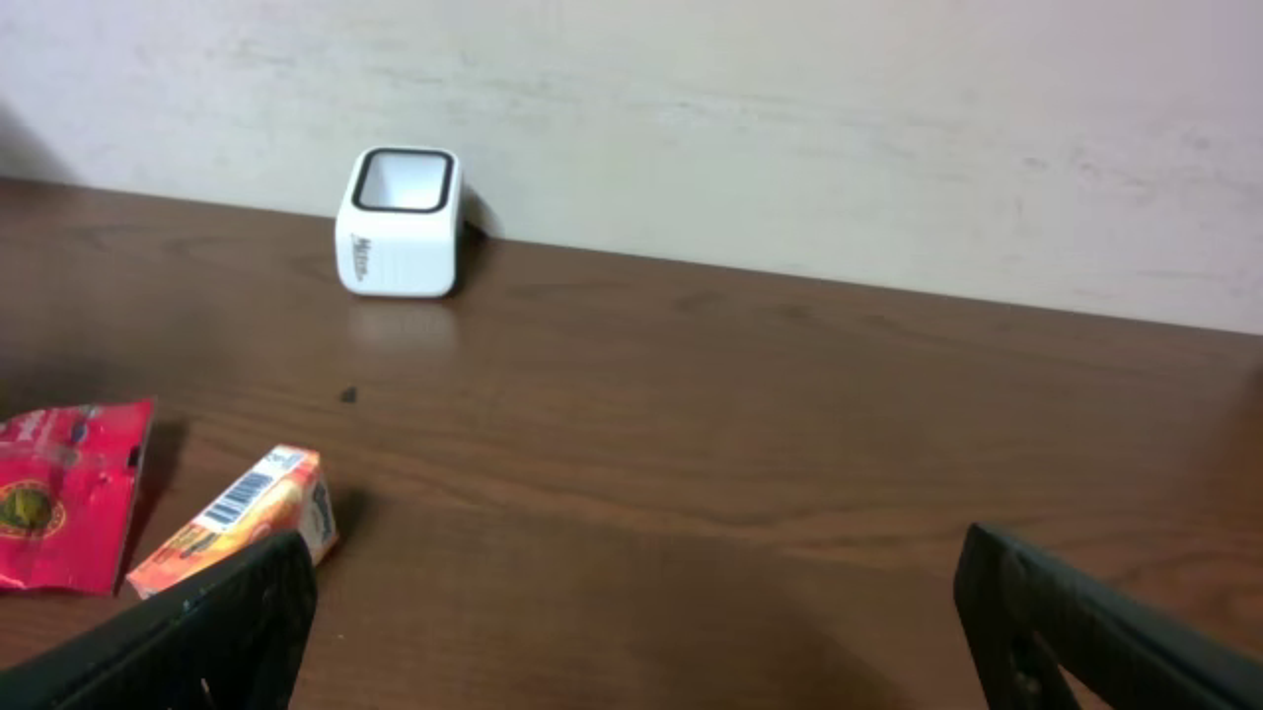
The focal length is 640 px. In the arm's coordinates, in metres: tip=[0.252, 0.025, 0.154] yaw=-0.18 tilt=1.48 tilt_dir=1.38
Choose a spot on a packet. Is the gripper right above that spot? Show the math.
Packet: pixel (72, 446)
Where the gripper would land: below the picture
Error right in the picture ≈ -0.249 m
Error up in the picture ≈ 0.166 m
Picture right, in the arm's axes = (cos(yaw), sin(yaw)) = (cos(-0.18), sin(-0.18)) = (0.984, -0.179)
Picture up, in the arm's axes = (-sin(yaw), cos(yaw)) = (0.179, 0.984)
Move = error right × picture right + error up × picture up = -0.249 × (0.984, -0.179) + 0.166 × (0.179, 0.984) = (-0.215, 0.208) m
New position = tip + move = (0.252, 0.025) + (-0.215, 0.208) = (0.037, 0.233) m
Length of the move = √((-0.215)² + 0.208²) = 0.299 m
Lined up (within 0.02 m)? 0.299 ≥ 0.02, so no
